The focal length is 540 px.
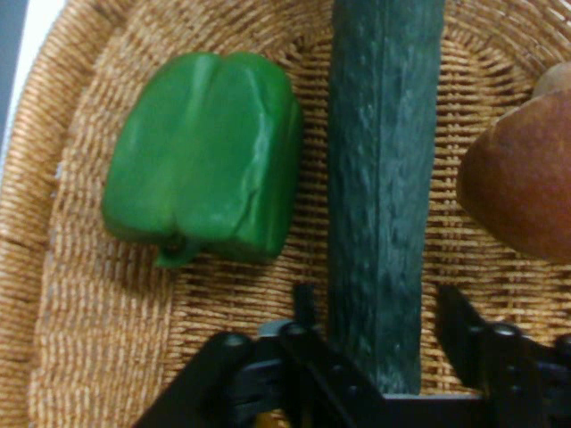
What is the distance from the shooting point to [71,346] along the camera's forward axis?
0.24 m

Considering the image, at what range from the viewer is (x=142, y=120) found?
0.712 ft

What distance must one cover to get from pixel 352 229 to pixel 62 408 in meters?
0.15

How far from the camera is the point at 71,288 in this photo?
0.784 ft

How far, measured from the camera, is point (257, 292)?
0.802 ft

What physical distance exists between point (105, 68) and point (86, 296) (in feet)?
0.33

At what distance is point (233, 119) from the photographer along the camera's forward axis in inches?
8.10

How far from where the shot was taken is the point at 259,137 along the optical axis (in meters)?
0.20

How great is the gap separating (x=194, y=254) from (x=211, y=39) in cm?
10.6

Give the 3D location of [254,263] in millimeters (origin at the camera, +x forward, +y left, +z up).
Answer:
(241, 14, -22)

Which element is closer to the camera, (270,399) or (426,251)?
(270,399)

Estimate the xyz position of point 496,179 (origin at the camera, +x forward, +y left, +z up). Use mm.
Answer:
(188, -73, 12)

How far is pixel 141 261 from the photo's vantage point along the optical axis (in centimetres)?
24.9

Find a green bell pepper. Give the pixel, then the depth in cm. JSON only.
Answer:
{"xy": [206, 164], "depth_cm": 20.5}

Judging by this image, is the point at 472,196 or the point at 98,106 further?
the point at 98,106

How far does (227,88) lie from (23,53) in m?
0.14

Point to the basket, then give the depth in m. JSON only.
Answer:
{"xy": [72, 358], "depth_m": 0.235}

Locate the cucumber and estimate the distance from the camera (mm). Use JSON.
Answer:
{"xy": [383, 178], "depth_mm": 181}

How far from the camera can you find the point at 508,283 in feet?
0.74

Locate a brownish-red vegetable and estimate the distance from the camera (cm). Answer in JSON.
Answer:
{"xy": [526, 178], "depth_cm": 17.9}

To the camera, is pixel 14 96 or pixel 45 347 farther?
pixel 14 96
